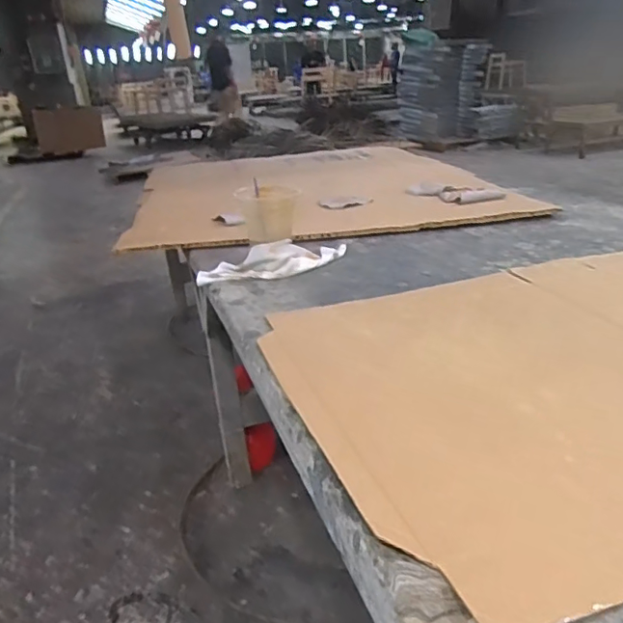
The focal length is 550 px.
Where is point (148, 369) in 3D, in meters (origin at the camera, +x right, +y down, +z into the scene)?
(-0.569, 0.204, 1.922)

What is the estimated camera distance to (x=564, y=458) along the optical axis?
1.538ft

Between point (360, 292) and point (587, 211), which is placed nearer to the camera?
point (360, 292)

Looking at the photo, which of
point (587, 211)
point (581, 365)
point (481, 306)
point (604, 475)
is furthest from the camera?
point (587, 211)

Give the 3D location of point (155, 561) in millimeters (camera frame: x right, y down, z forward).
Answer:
(-335, 539, 1183)

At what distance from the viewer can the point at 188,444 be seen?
1.574m

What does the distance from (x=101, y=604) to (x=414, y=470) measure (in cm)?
93.7

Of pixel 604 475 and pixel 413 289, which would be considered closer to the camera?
pixel 604 475

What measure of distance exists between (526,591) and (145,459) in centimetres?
133.9

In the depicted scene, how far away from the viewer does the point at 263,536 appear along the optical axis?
47.79 inches

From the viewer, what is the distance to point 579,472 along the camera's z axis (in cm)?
45.3

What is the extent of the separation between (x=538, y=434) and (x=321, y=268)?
0.526m

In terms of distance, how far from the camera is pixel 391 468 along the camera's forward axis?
1.477ft

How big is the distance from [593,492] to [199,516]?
1.056 meters

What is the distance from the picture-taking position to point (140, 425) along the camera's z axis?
163.6cm

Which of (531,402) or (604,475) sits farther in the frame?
(531,402)

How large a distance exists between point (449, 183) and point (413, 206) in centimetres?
20.0

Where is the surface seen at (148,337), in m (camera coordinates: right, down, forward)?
(-0.680, 0.106, 2.282)

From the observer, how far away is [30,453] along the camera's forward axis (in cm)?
155.8

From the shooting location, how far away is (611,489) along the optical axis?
0.430m

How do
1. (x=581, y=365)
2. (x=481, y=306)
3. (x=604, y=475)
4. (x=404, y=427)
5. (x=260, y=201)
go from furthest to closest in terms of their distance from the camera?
(x=260, y=201) > (x=481, y=306) > (x=581, y=365) > (x=404, y=427) > (x=604, y=475)

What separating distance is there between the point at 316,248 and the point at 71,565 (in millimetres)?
858

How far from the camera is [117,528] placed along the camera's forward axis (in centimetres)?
128.9
